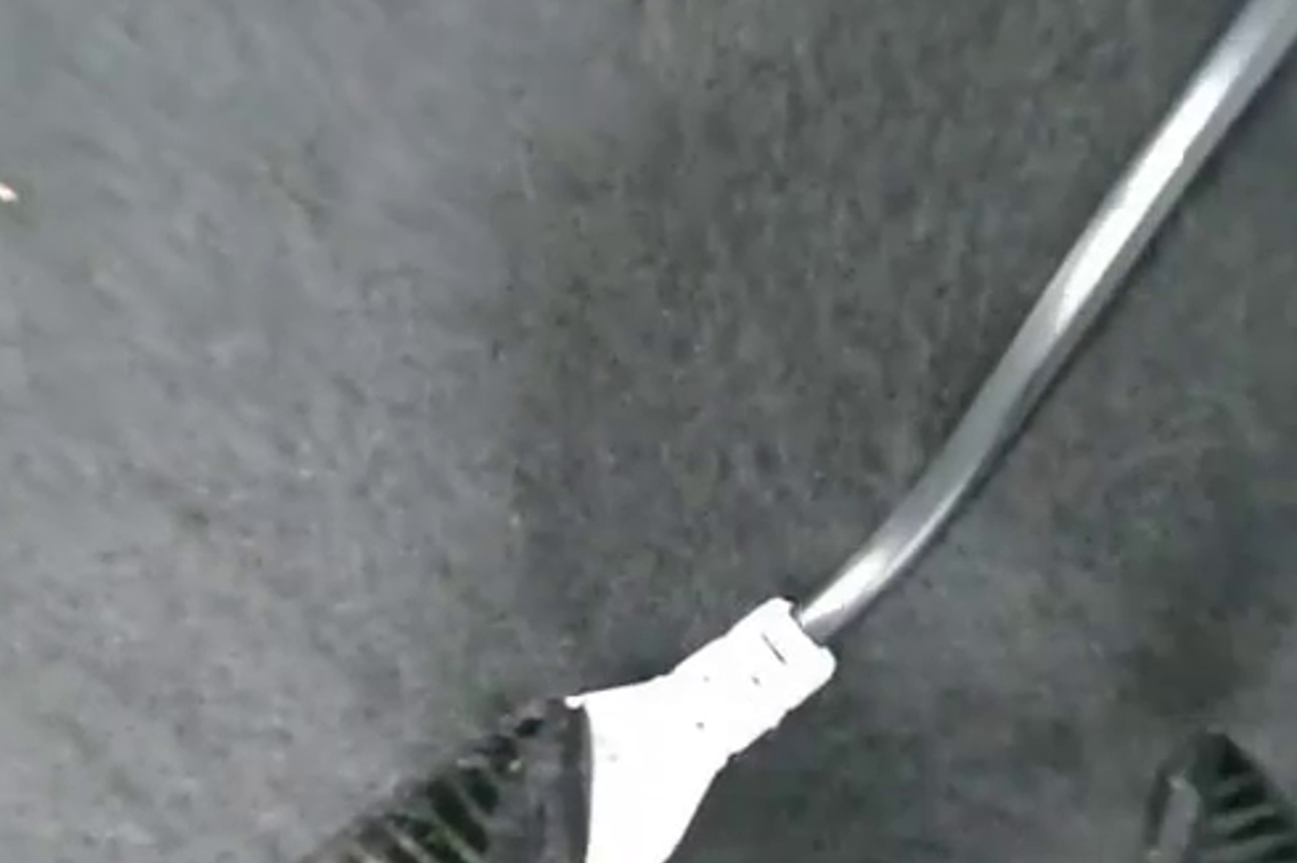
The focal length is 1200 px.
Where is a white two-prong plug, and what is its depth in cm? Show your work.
Location: (668, 747)
Opposite edges: (578, 696), (702, 800)
Span in pixels = √((702 - 578)² + (800 - 696)²) = 162 px
Physical span ≈ 1.8 cm
Distance = focal length × physical span / span in pixels = 1200 × 1.8 / 162 = 13.3 cm
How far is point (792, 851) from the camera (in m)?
0.14
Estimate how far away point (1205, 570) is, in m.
0.12
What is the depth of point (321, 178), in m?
0.10
